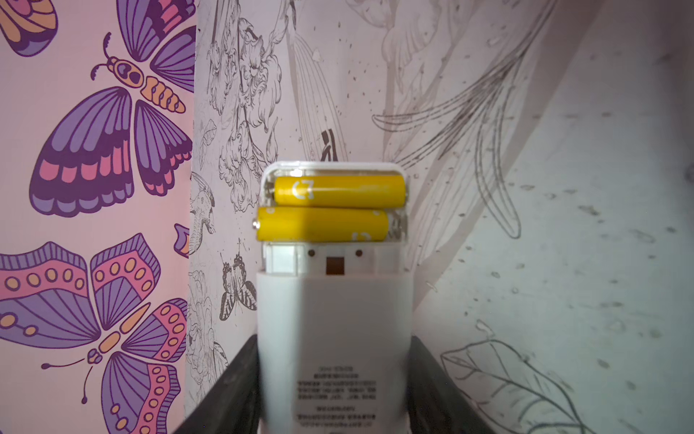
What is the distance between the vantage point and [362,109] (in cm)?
13.8

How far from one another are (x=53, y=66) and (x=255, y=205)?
11.91 inches

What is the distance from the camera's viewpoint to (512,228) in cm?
8.9

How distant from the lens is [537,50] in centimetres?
8.5

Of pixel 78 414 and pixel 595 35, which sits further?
pixel 78 414

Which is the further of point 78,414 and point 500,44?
point 78,414

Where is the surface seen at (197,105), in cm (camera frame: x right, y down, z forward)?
(-18.6, -13.7, 33.6)

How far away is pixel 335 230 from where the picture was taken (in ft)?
0.258

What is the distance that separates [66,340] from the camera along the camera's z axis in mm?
299

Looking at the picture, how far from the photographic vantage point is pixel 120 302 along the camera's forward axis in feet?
1.093

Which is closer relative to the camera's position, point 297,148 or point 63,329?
point 297,148

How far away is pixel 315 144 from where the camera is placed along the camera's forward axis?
0.166 meters

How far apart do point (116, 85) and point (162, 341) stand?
343 mm

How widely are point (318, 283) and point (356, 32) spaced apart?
0.136 meters

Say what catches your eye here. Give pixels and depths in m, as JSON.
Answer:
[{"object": "pink butterfly wall", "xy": [94, 188], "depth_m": 0.310}, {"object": "flower-sketch table cover", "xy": [545, 225], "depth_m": 0.083}, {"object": "white remote control", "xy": [331, 320], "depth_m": 0.079}]

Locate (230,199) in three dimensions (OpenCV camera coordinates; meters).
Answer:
(-0.108, -0.012, 0.257)

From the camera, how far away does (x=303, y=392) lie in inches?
3.15

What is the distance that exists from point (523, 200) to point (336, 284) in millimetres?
72
